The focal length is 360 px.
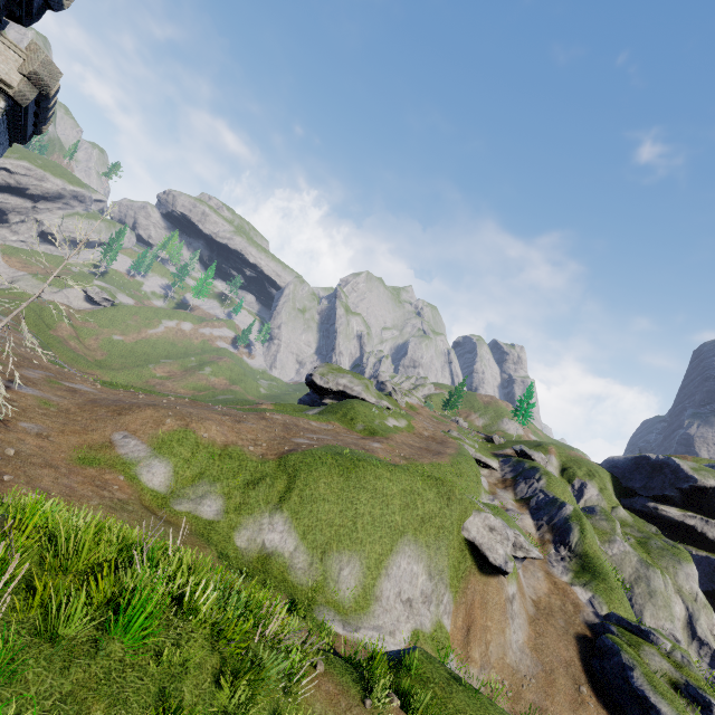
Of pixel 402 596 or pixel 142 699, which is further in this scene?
pixel 402 596

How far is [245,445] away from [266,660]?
1634 centimetres

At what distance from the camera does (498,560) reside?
19469 mm

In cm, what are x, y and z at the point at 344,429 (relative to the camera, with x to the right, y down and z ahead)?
(-121, 680, 3372)

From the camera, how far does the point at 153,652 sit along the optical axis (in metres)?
5.42

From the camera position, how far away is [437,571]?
63.2 feet

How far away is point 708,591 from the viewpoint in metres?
39.4

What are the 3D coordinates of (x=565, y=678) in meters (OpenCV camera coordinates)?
(10.68, 16.47, 18.33)

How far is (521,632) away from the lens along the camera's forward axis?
19.6 m

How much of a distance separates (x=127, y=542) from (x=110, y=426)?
13.3 metres

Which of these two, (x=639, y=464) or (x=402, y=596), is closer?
(x=402, y=596)

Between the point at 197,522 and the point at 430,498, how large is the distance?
41.3 feet

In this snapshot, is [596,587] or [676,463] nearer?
[596,587]

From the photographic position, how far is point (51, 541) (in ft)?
22.3

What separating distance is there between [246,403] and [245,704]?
60.4 metres

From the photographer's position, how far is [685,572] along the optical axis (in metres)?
35.8

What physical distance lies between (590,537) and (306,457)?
24958 millimetres

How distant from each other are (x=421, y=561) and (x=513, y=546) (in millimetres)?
5949

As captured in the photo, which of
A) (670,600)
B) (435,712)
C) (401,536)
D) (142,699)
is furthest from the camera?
(670,600)

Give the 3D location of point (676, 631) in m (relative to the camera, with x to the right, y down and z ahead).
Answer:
(27.42, 23.58, 30.73)

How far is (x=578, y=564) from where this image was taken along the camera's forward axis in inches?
1070

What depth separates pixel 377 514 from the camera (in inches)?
767

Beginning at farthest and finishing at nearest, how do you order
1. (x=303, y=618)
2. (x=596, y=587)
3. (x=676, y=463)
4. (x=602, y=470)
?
(x=602, y=470) → (x=676, y=463) → (x=596, y=587) → (x=303, y=618)
